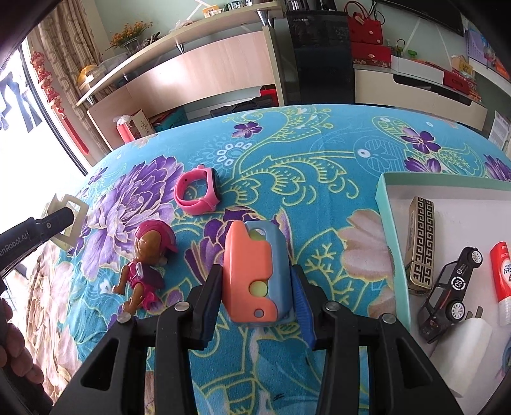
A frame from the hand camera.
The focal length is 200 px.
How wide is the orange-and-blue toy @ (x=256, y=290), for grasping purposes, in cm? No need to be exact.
Around 4 cm.
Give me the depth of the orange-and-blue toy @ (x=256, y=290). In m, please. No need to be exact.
Around 0.10 m.
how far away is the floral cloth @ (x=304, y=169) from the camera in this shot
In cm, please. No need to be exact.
Around 19 cm.
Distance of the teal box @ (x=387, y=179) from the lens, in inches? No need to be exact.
Around 5 in.
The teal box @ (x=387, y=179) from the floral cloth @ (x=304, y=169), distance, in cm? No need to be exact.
Around 8 cm.
